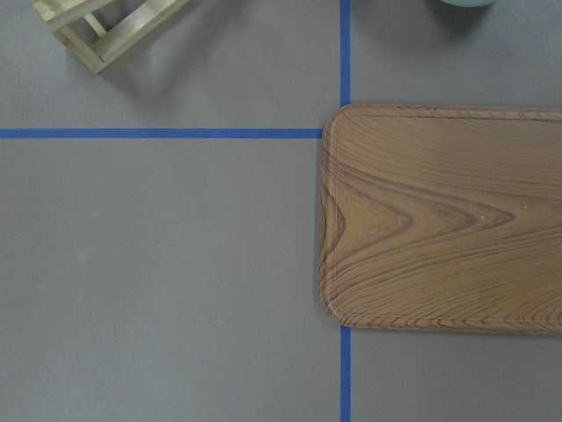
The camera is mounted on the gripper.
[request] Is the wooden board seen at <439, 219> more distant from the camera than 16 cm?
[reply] Yes.
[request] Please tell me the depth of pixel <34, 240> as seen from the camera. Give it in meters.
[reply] Estimated at 0.414 m.
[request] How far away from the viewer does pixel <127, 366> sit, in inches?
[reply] 15.9 in, roughly.
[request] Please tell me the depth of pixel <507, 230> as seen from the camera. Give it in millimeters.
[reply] That's 390 mm.
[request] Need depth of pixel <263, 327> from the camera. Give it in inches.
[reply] It's about 15.8 in away.
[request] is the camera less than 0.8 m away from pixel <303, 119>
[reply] Yes.
